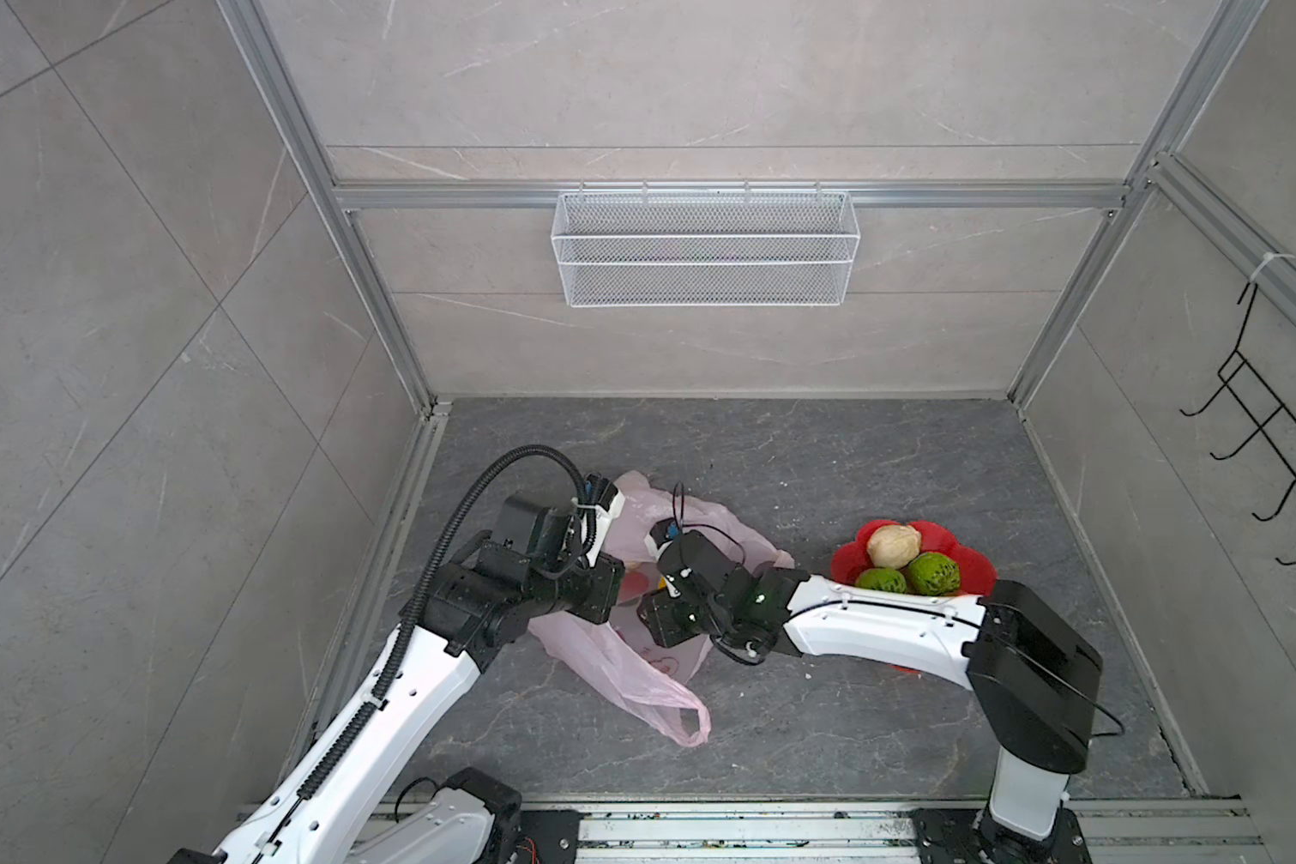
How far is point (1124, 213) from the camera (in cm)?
94.6
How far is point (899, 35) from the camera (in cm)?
77.6
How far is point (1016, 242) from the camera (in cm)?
103.9
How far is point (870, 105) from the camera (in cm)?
85.6
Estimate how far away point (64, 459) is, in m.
0.561
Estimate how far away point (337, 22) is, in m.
0.774
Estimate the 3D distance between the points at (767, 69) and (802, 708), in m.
0.854
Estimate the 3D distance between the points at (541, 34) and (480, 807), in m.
0.898
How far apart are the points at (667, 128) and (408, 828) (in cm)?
88.0
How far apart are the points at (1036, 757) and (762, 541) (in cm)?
40.9
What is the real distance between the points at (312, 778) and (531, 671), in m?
0.488
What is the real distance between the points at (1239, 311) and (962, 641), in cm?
61.1
